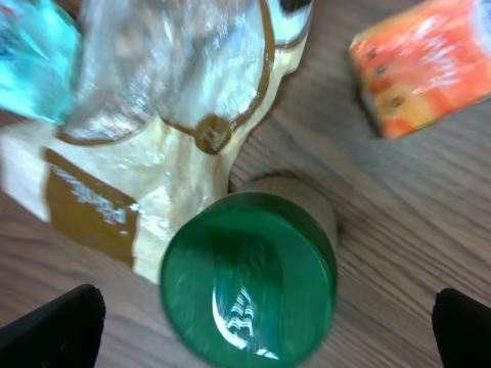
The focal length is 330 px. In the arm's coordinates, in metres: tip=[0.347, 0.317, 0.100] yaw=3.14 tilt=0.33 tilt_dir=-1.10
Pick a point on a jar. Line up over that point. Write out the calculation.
Jar: pixel (248, 276)
Spot straight below the gripper: (280, 288)
Offset right in the picture ≈ -0.010 m
Offset up in the picture ≈ 0.004 m
Picture right, in the arm's axes = (cos(yaw), sin(yaw)) = (cos(3.14), sin(3.14)) = (-1.000, 0.002)
Picture up, in the arm's axes = (-sin(yaw), cos(yaw)) = (-0.002, -1.000)
Move = offset right × picture right + offset up × picture up = -0.010 × (-1.000, 0.002) + 0.004 × (-0.002, -1.000) = (0.010, -0.004) m
Goal = tip + move = (0.347, 0.317) + (0.010, -0.004) = (0.357, 0.313) m
Length of the move = √(0.010² + (-0.004)²) = 0.011 m
Lined up to begin with (within 0.02 m)? 0.011 < 0.02, so yes
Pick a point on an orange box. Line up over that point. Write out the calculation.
Orange box: pixel (447, 66)
Spot straight below the gripper: (280, 288)
Offset right in the picture ≈ 0.066 m
Offset up in the picture ≈ 0.079 m
Picture right, in the arm's axes = (cos(yaw), sin(yaw)) = (cos(3.14), sin(3.14)) = (-1.000, 0.002)
Picture up, in the arm's axes = (-sin(yaw), cos(yaw)) = (-0.002, -1.000)
Move = offset right × picture right + offset up × picture up = 0.066 × (-1.000, 0.002) + 0.079 × (-0.002, -1.000) = (-0.066, -0.079) m
Goal = tip + move = (0.347, 0.317) + (-0.066, -0.079) = (0.281, 0.238) m
Length of the move = √((-0.066)² + (-0.079)²) = 0.103 m
Lined up to begin with (within 0.02 m)? 0.103 ≥ 0.02, so no
